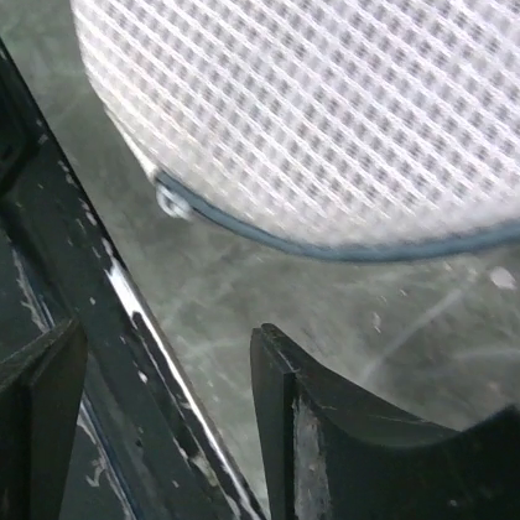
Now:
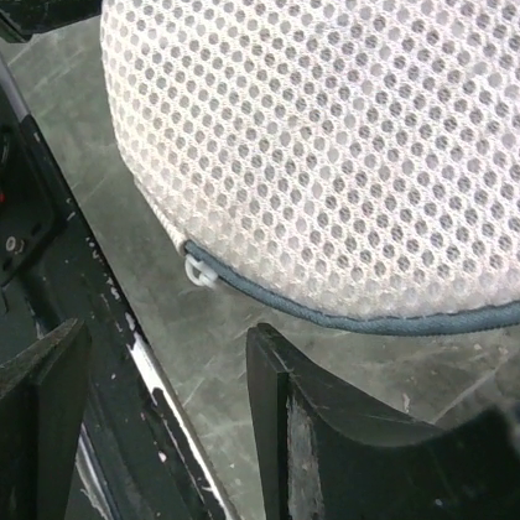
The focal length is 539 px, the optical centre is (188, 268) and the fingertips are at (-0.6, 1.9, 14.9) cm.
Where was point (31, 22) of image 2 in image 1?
out of view
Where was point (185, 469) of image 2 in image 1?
[165, 388]
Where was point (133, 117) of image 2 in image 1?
[100, 40]
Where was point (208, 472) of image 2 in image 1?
[187, 390]
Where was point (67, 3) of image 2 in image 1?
out of view
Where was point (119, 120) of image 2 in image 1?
[86, 44]
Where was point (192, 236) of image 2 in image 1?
[164, 166]
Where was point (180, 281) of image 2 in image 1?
[155, 206]
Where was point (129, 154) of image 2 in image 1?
[97, 80]
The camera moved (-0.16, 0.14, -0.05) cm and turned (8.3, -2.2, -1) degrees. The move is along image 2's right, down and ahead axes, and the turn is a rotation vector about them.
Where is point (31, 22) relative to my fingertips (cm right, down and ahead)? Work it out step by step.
Same point in image 1: out of view, so can't triangulate
Estimated depth ≈ 17.2 cm
Right of the camera = (x - centre x) × depth / focal length = (31 - 188) × 17.2 / 539 = -5.0 cm
Down from the camera = (y - centre y) × depth / focal length = (22 - 268) × 17.2 / 539 = -7.9 cm
Offset = (right, down, depth) - fingertips = (-5.0, -7.9, 17.2) - (-0.6, 1.9, 14.9) = (-4.4, -9.8, 2.3) cm
Between the fingers? no
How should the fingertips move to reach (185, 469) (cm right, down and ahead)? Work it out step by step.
Same point in image 1: (165, 388)
Lens distortion: small
Without the rotation = (165, 388) rotated by (-8.3, 2.2, 1) degrees = (182, 473)
Parallax in y = 473 - 469 = 4 px, too small to triangulate
Estimated depth ≈ 25.6 cm
Right of the camera = (x - centre x) × depth / focal length = (185 - 188) × 25.6 / 539 = -0.1 cm
Down from the camera = (y - centre y) × depth / focal length = (469 - 268) × 25.6 / 539 = 9.5 cm
Offset = (right, down, depth) - fingertips = (-0.1, 9.5, 25.6) - (-0.6, 1.9, 14.9) = (0.5, 7.6, 10.7) cm
Between the fingers? no
